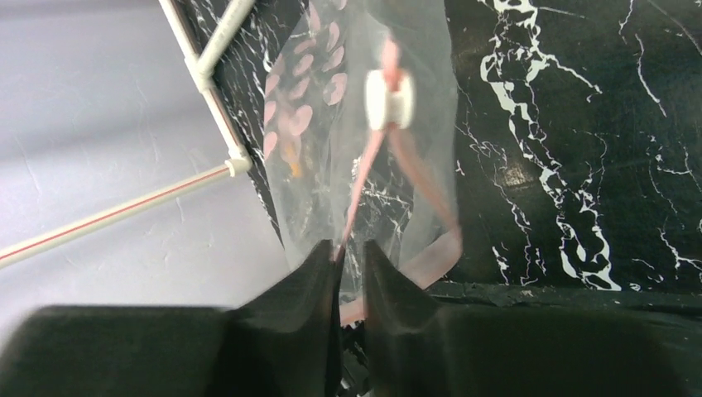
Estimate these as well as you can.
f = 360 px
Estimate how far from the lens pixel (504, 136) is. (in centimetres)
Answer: 30.5 centimetres
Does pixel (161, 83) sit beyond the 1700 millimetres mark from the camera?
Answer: no
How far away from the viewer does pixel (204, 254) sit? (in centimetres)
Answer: 72.0 centimetres
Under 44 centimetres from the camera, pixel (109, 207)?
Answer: no
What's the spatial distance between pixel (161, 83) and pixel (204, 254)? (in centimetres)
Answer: 35.5 centimetres
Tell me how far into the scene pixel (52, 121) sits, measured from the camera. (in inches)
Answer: 24.1 inches
